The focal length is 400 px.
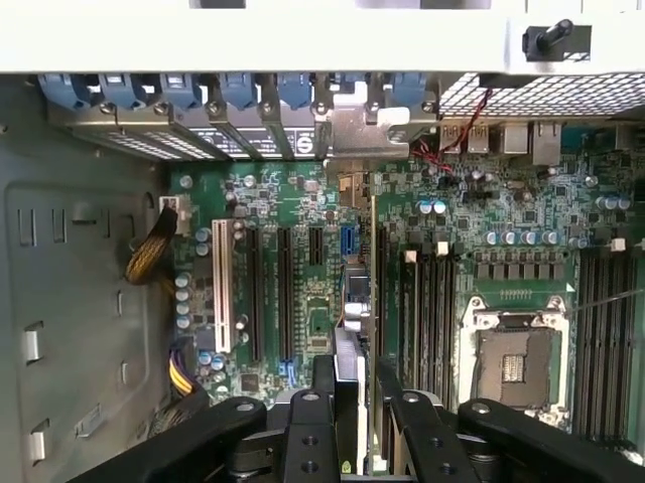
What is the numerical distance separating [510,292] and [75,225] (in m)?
0.257

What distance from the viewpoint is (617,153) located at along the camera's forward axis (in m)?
0.263

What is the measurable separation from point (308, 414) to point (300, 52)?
0.312 ft

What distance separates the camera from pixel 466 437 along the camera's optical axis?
9.6 cm

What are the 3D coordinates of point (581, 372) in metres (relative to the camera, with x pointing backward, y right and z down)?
(-0.270, 0.179, 0.087)

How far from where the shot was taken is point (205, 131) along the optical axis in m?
0.170

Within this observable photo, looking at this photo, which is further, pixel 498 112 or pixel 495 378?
pixel 495 378

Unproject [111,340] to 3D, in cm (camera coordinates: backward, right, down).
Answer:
(-19.8, -10.6, 4.8)

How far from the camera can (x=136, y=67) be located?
0.352 feet

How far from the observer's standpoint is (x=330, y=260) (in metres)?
0.264

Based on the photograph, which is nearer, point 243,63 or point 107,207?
point 243,63

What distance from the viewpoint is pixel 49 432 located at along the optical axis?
15.2cm

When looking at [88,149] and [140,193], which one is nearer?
[88,149]

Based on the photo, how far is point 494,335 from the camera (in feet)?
0.877

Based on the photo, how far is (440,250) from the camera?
0.246 metres

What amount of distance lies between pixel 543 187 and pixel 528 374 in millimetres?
128

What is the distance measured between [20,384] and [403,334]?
207 millimetres

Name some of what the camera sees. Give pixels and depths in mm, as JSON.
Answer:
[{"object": "motherboard", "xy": [303, 252], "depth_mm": 264}, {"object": "CPU socket", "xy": [515, 357], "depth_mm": 271}]
